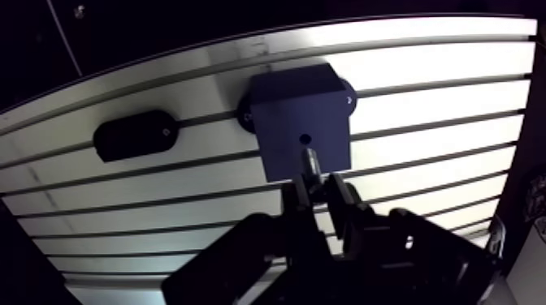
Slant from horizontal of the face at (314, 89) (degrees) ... 88°
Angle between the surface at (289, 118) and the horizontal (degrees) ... 1°
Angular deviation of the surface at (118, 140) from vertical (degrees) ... 69°
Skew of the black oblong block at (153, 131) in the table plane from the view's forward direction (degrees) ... 84°
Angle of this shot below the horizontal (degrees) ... 57°
